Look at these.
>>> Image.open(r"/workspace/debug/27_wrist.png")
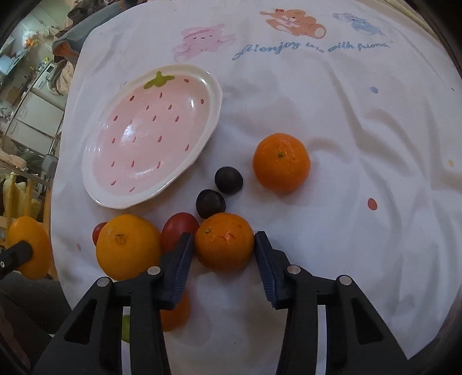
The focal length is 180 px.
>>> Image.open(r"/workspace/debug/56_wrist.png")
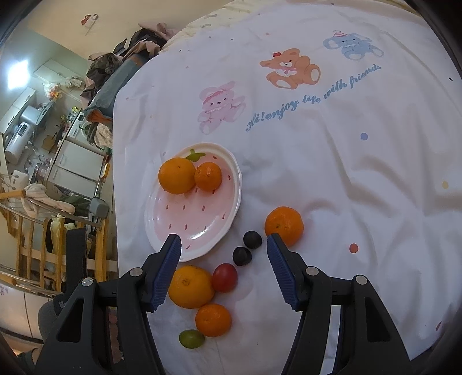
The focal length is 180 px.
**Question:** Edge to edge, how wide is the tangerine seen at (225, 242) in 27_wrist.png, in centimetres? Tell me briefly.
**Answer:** 3.8 centimetres wide.

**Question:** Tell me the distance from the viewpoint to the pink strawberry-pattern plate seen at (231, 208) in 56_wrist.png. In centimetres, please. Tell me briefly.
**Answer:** Somewhere near 23.5 centimetres.

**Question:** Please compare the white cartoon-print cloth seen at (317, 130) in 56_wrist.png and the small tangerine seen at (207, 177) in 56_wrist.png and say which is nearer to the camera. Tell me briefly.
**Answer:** It looks like the white cartoon-print cloth is nearer.

